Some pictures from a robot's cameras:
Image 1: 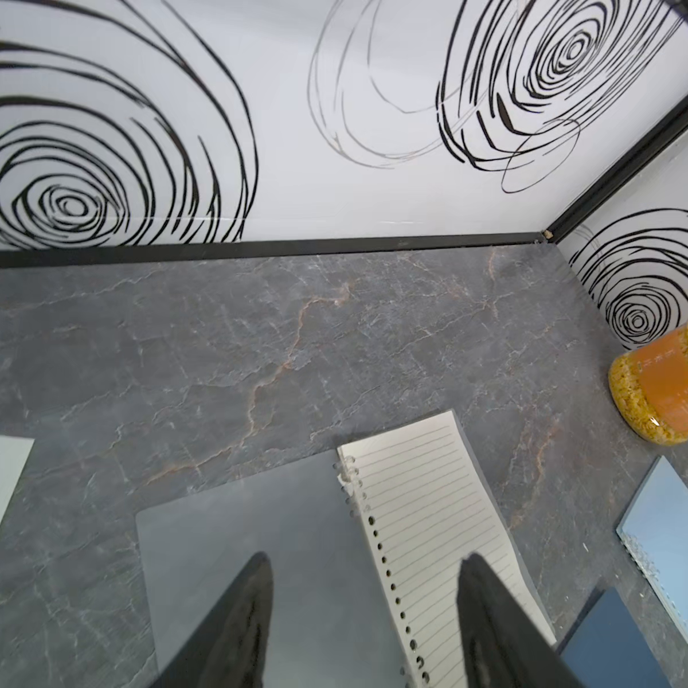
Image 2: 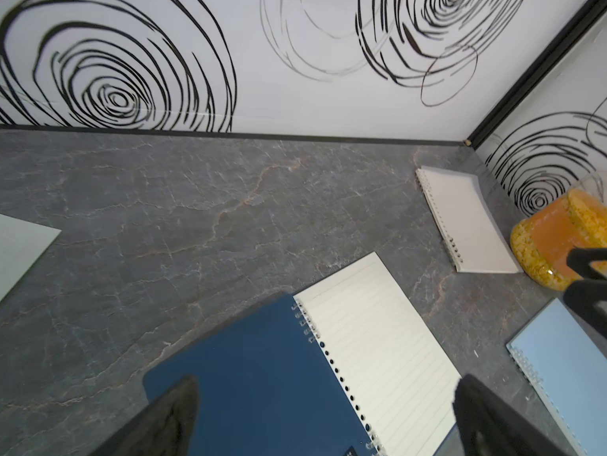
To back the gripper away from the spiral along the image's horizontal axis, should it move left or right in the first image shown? right
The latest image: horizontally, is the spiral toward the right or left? left
